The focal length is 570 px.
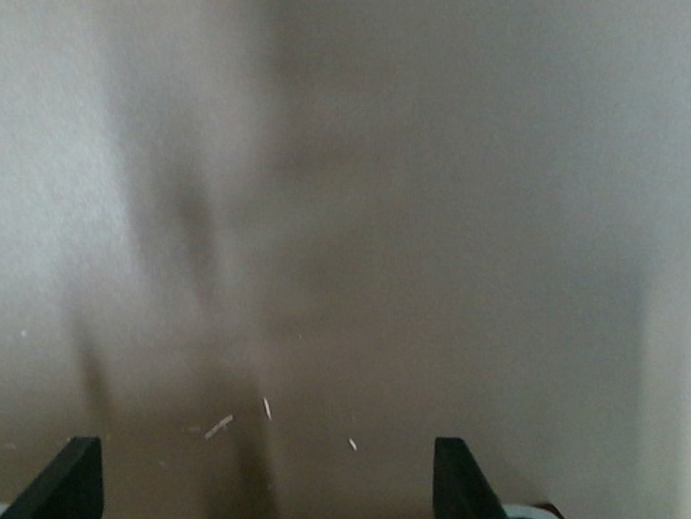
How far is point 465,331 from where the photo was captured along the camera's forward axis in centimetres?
27.4

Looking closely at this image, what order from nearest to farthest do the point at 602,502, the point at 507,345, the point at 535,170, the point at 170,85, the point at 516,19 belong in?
the point at 170,85 < the point at 516,19 < the point at 535,170 < the point at 507,345 < the point at 602,502

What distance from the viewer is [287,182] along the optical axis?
236mm

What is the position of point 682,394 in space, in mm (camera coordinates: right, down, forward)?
(176, 70, 311)

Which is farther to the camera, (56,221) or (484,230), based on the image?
(484,230)

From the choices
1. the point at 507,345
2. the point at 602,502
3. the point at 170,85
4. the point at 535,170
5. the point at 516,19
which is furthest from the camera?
the point at 602,502

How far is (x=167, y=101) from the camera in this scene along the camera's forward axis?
216mm

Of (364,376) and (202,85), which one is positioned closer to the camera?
(202,85)

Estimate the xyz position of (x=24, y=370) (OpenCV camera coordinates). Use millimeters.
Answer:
(-139, 48, 236)

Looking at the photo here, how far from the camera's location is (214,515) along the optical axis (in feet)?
0.91

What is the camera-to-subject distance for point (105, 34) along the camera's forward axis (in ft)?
0.67

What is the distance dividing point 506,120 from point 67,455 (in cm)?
20.7

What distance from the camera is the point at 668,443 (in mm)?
319

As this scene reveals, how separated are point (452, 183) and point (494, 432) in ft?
0.43

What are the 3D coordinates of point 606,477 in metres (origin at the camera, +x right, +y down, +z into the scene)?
(0.140, 0.117, 0.318)

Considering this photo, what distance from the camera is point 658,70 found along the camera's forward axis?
0.834ft

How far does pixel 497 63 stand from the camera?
23.9cm

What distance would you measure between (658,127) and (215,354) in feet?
0.74

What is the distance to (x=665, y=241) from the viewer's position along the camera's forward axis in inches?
11.06

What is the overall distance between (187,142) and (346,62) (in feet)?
0.24

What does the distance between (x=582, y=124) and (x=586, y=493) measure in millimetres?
198

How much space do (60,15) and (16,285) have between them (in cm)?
10.9

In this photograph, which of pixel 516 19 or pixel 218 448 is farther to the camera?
pixel 218 448
